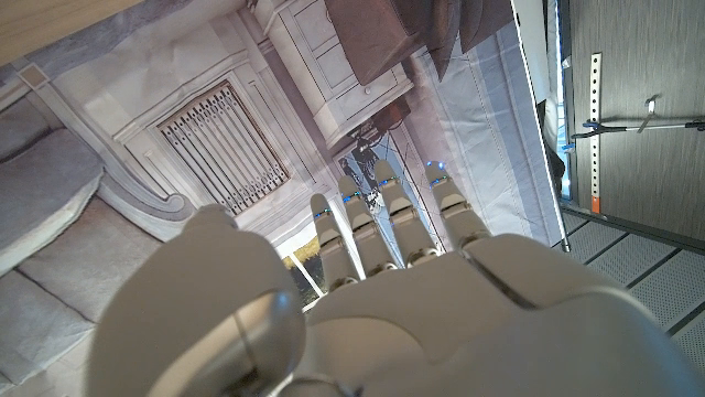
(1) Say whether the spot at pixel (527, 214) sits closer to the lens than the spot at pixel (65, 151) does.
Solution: No
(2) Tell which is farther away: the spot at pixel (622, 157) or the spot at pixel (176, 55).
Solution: spot at pixel (622, 157)
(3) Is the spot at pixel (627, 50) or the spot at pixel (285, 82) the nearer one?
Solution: spot at pixel (285, 82)
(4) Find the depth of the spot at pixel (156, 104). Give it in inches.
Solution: 15.4
